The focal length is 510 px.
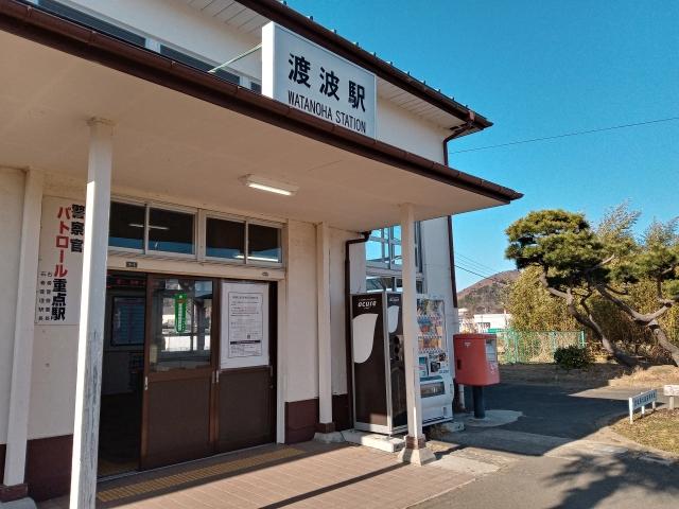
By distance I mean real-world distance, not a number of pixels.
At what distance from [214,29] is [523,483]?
665 cm

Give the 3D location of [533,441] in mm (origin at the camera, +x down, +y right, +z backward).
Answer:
(2623, 2712, -7207)

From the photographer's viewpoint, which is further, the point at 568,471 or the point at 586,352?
the point at 586,352

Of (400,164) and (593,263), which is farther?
(593,263)

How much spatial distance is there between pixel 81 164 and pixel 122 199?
0.84m

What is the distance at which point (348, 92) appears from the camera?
5270mm

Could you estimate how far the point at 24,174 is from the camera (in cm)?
498

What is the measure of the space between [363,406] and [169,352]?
9.74 feet

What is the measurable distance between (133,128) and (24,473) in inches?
131

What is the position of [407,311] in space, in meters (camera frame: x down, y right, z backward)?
(0.72, 0.87, -6.54)

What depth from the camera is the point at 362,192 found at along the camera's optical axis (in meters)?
6.11

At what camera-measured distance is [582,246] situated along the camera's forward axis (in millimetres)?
14328

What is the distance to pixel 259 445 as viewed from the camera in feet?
22.8

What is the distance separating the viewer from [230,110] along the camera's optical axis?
12.4 feet

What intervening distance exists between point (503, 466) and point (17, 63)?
606 centimetres

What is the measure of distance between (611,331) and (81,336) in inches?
741

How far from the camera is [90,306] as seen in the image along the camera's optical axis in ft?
12.0

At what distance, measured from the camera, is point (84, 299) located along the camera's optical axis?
368 centimetres

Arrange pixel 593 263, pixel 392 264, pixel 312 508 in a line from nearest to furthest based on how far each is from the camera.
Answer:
1. pixel 312 508
2. pixel 392 264
3. pixel 593 263

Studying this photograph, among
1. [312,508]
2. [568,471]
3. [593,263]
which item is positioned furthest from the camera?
[593,263]

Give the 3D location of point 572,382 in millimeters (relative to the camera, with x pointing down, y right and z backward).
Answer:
(3502, 6380, -14094)

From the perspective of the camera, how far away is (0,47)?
293 centimetres

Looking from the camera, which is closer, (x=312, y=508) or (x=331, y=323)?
(x=312, y=508)
